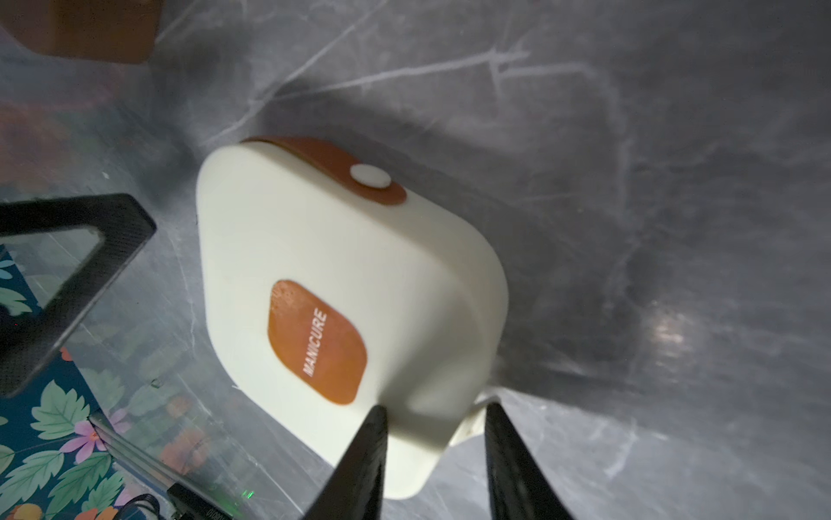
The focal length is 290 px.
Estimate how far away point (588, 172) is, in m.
0.072
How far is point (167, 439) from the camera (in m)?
0.295
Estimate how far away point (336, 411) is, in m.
0.102
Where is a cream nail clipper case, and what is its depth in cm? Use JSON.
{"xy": [342, 279], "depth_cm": 8.0}
